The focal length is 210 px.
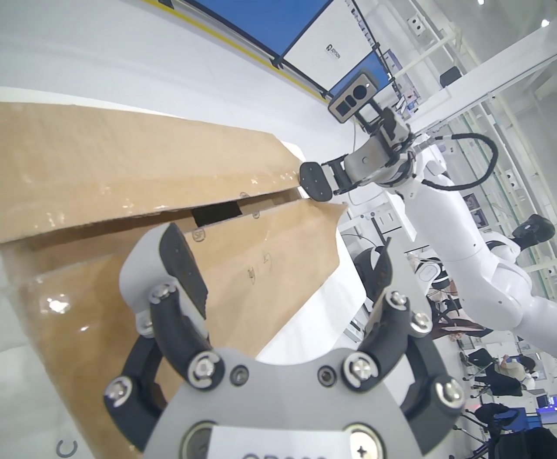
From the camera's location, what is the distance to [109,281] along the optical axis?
0.386 ft

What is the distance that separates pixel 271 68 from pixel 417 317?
10.288 feet

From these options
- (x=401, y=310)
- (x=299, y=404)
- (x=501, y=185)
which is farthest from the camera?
(x=501, y=185)

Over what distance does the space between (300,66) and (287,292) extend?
350.3 centimetres

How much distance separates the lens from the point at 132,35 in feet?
3.979

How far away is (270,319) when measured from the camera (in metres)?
0.198

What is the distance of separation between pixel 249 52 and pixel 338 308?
281.4 cm

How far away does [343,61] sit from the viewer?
3001 mm

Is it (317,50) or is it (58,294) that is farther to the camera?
(317,50)

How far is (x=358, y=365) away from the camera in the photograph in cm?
5.8

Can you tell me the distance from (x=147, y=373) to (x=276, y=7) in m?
3.013

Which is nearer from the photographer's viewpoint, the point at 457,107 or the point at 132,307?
the point at 132,307

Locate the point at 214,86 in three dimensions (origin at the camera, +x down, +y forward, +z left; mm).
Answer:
(-1135, 1607, 561)

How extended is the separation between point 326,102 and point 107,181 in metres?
4.113

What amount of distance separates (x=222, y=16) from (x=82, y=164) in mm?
2723

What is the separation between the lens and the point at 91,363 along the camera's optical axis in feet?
0.328

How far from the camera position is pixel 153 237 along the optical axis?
0.091 m

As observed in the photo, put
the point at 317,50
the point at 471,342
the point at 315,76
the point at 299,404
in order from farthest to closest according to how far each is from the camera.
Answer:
1. the point at 471,342
2. the point at 315,76
3. the point at 317,50
4. the point at 299,404

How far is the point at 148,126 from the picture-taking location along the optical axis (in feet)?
0.598

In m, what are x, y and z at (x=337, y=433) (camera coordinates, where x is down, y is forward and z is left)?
(0.049, 0.047, -0.012)

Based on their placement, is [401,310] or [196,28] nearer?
[401,310]

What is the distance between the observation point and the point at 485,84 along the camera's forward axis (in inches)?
141.79

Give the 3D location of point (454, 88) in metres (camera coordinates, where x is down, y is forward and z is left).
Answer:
(-2.928, 4.014, -3.523)
